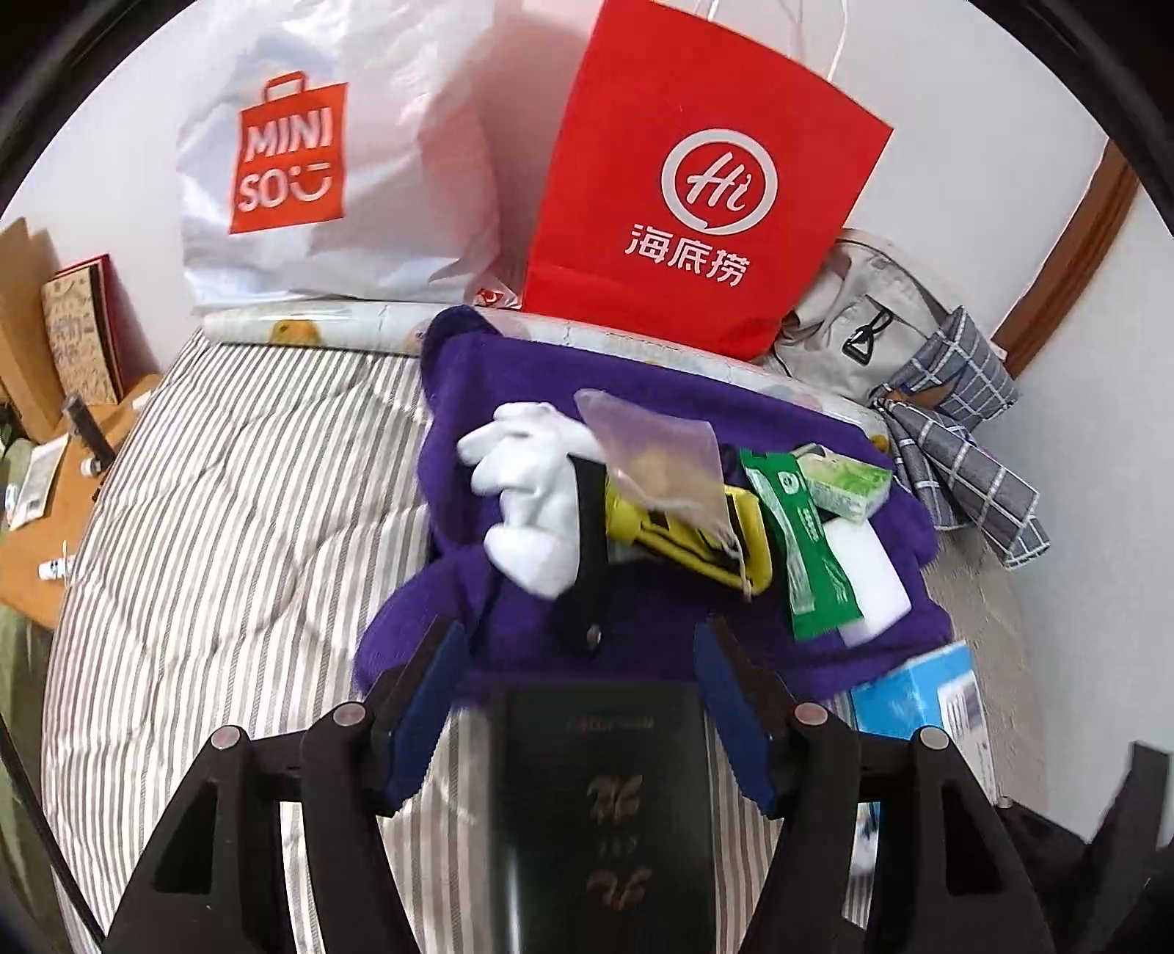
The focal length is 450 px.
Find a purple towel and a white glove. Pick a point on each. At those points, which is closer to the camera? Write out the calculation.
Purple towel: pixel (475, 369), depth ≈ 25.2 cm
White glove: pixel (519, 452), depth ≈ 20.0 cm
Compare the depths: 20.0 < 25.2
Closer: white glove
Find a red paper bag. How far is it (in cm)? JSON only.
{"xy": [711, 170], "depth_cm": 23.4}
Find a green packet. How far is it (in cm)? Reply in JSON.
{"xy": [821, 594], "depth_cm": 23.1}
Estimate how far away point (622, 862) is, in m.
0.111
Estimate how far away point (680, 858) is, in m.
0.115
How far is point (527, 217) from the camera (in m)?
0.316
